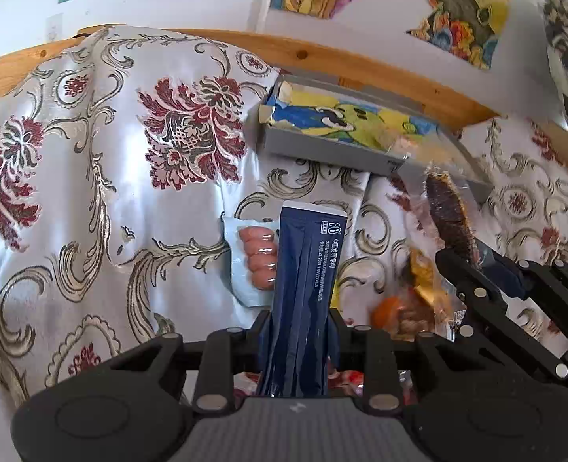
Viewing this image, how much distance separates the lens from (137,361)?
78 millimetres

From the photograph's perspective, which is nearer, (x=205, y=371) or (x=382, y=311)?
(x=205, y=371)

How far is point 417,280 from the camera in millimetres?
296

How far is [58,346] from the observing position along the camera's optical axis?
156 mm

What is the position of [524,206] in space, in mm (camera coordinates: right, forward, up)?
(392, 360, 46)

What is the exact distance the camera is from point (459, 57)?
0.511 m

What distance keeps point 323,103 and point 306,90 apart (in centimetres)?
4.6

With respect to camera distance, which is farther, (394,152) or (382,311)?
(394,152)

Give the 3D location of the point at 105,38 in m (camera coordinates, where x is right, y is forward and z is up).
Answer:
(-0.257, 0.293, 0.277)

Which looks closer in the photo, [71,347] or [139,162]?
[71,347]

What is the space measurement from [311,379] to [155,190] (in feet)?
0.755

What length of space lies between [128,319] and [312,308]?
13.2 centimetres

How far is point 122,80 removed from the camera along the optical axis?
276mm

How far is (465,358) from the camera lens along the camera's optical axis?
0.235 feet

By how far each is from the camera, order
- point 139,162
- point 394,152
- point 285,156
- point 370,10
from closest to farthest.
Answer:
point 139,162 → point 394,152 → point 285,156 → point 370,10

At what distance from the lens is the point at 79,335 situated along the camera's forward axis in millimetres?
170

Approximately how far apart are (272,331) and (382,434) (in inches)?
3.47

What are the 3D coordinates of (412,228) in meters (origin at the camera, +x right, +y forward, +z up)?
(0.158, 0.337, 0.005)

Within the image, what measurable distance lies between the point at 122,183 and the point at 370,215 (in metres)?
0.263

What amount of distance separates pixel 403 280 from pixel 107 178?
1.029 ft

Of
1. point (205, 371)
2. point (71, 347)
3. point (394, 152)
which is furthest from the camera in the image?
point (394, 152)

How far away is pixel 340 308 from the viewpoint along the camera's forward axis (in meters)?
0.268

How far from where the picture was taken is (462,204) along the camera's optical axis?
0.545 ft
